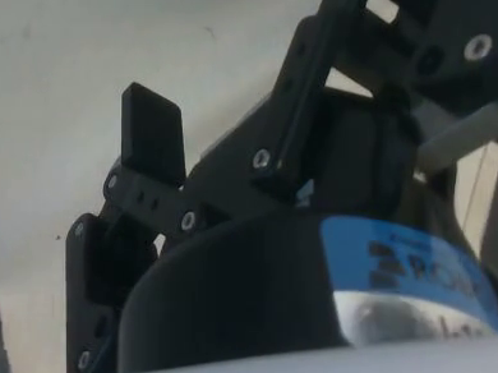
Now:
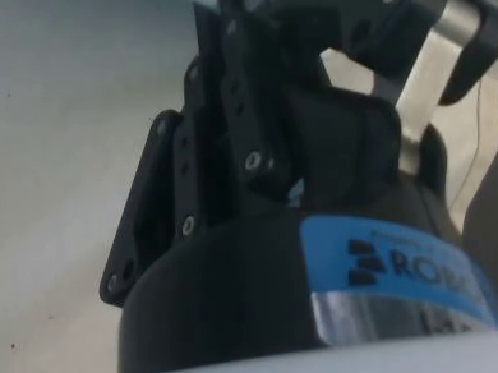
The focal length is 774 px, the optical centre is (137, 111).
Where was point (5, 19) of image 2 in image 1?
out of view
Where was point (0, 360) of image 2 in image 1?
[45, 252]
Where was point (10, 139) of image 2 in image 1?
[64, 40]
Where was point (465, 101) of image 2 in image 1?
out of view
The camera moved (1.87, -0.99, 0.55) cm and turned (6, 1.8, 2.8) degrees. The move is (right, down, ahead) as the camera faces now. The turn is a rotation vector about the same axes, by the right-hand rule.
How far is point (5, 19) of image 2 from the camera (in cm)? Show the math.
Match in image 1: out of view, so can't triangulate
Depth by eye ≈ 50.6 cm
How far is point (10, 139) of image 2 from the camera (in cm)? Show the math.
Match in image 1: (64, 40)
Lens distortion: small
Corrected for the turn = (64, 40) rotated by (-6, -1.8, -2.8) degrees = (38, 125)
Disparity in x = 38 - 10 = 28 px
Pixels from centre = 38 - 137 = -99 px
Depth = (focal length · move right - pixels from centre · move ahead) / disparity = (774 · 1.87 - (-99) · 0.55) / 28 = (1447.38 - (-54.45)) / 28 = 1501.83 / 28 = 53.6 cm
